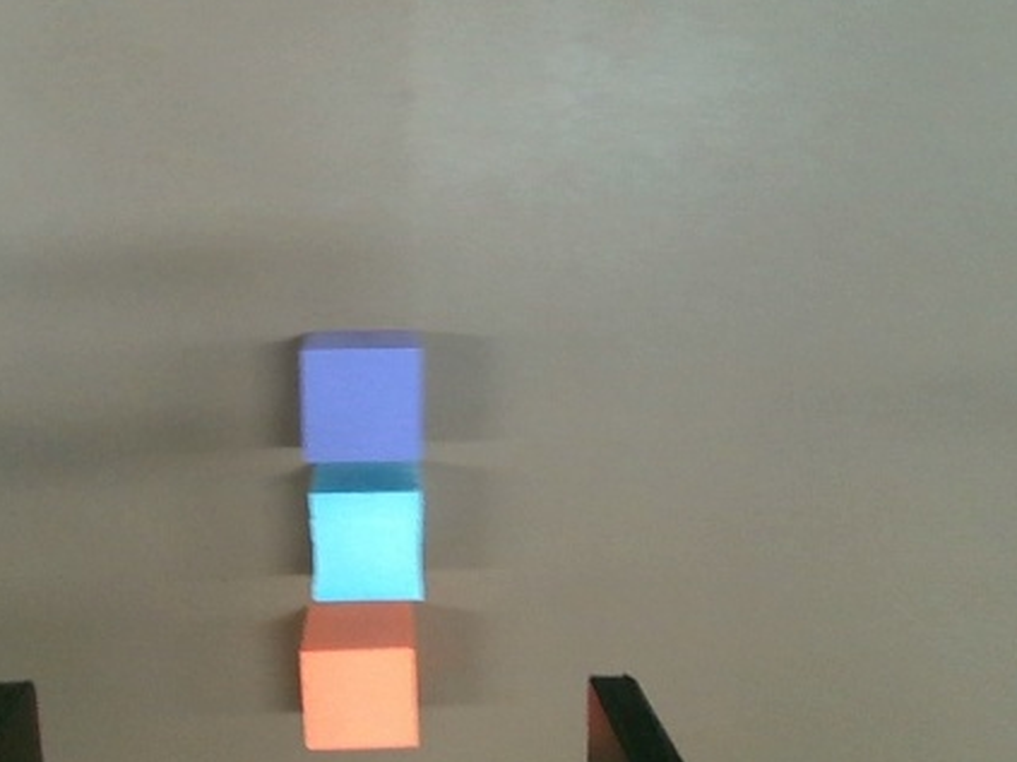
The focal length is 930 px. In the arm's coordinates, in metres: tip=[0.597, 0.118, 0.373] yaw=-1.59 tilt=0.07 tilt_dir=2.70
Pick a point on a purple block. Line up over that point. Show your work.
Purple block: pixel (361, 376)
Where the gripper would land: (366, 362)
Offset right in the picture ≈ -0.002 m
Offset up in the picture ≈ -0.007 m
Picture right, in the arm's axes = (cos(yaw), sin(yaw)) = (cos(-1.59), sin(-1.59)) = (-0.019, -1.000)
Picture up, in the arm's axes = (-sin(yaw), cos(yaw)) = (1.000, -0.019)
Move = offset right × picture right + offset up × picture up = -0.002 × (-0.019, -1.000) + (-0.007) × (1.000, -0.019) = (-0.007, 0.002) m
Goal = tip + move = (0.597, 0.118) + (-0.007, 0.002) = (0.590, 0.120) m
Distance to move = √((-0.007)² + 0.002²) = 0.007 m
Lined up before the move (within 0.02 m)? 0.007 < 0.02, so yes
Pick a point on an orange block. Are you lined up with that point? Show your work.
Orange block: pixel (357, 645)
Where the gripper would land: (366, 362)
Offset right in the picture ≈ -0.007 m
Offset up in the picture ≈ -0.160 m
Picture right, in the arm's axes = (cos(yaw), sin(yaw)) = (cos(-1.59), sin(-1.59)) = (-0.019, -1.000)
Picture up, in the arm's axes = (-sin(yaw), cos(yaw)) = (1.000, -0.019)
Move = offset right × picture right + offset up × picture up = -0.007 × (-0.019, -1.000) + (-0.160) × (1.000, -0.019) = (-0.160, 0.010) m
Goal = tip + move = (0.597, 0.118) + (-0.160, 0.010) = (0.437, 0.128) m
Distance to move = √((-0.160)² + 0.010²) = 0.160 m
Lined up (within 0.02 m)? 0.160 ≥ 0.02, so no
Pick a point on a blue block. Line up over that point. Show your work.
Blue block: pixel (366, 505)
Where the gripper would land: (366, 362)
Offset right in the picture ≈ -0.001 m
Offset up in the picture ≈ -0.079 m
Picture right, in the arm's axes = (cos(yaw), sin(yaw)) = (cos(-1.59), sin(-1.59)) = (-0.019, -1.000)
Picture up, in the arm's axes = (-sin(yaw), cos(yaw)) = (1.000, -0.019)
Move = offset right × picture right + offset up × picture up = -0.001 × (-0.019, -1.000) + (-0.079) × (1.000, -0.019) = (-0.079, 0.003) m
Goal = tip + move = (0.597, 0.118) + (-0.079, 0.003) = (0.518, 0.121) m
Distance to move = √((-0.079)² + 0.003²) = 0.079 m
Lined up before the move (within 0.02 m)? 0.079 ≥ 0.02, so no
